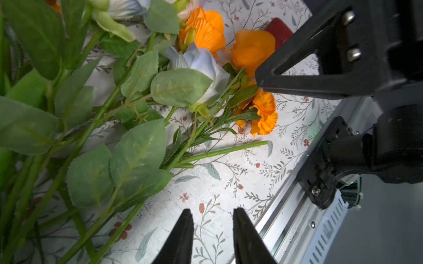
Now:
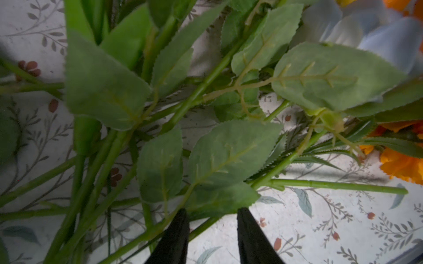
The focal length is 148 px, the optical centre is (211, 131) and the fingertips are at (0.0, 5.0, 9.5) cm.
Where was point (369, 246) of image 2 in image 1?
[263, 185]
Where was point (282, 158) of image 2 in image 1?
[184, 145]
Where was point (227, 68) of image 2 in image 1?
[120, 94]
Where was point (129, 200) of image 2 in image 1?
[59, 220]
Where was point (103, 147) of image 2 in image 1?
[21, 174]
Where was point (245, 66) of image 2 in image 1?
[131, 91]
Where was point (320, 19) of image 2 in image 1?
[173, 57]
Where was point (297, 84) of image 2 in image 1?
[168, 95]
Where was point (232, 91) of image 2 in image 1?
[125, 107]
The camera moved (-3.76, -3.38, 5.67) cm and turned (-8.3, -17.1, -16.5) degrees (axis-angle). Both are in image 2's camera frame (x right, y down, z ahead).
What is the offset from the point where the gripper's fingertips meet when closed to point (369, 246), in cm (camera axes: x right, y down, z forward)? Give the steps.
Same point in image 1: (263, 185)
Lens distortion: small
Without the rotation = (263, 185) rotated by (8.3, 17.1, 16.5) degrees = (298, 188)
Parallax in x = 298 - 369 = -71 px
Pixels from centre = 298 - 211 = 87 px
Depth = (focal length * move right - pixels from centre * move ahead) / parallax = (148 * (-3.76) - 87 * 5.67) / (-71) = (-556.48 - 493.29) / (-71) = -1049.77 / (-71) = 14.8 cm
Right of the camera ~ 15.9 cm
Down from the camera ~ 10.8 cm
From the fingertips = (right, down, depth) - fingertips = (15.9, 10.8, 14.8) - (0.0, 5.0, 9.5) = (15.9, 5.8, 5.3) cm
Between the fingers? no
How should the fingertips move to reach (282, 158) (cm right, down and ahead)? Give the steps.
Same point in image 1: (184, 145)
Lens distortion: small
Without the rotation = (184, 145) rotated by (8.3, 17.1, 16.5) degrees = (228, 122)
Parallax in x = 228 - 282 = -54 px
Pixels from centre = 228 - 211 = 17 px
Depth = (focal length * move right - pixels from centre * move ahead) / parallax = (148 * (-3.76) - 17 * 5.67) / (-54) = (-556.48 - 96.39) / (-54) = -652.87 / (-54) = 12.1 cm
Right of the camera = (x - centre x) * depth / focal length = (282 - 211) * 12.1 / 148 = 5.8 cm
Down from the camera = (y - centre y) * depth / focal length = (158 - 131) * 12.1 / 148 = 2.2 cm
From the fingertips = (right, down, depth) - fingertips = (5.8, 2.2, 12.1) - (0.0, 5.0, 9.5) = (5.8, -2.8, 2.6) cm
Between the fingers? no
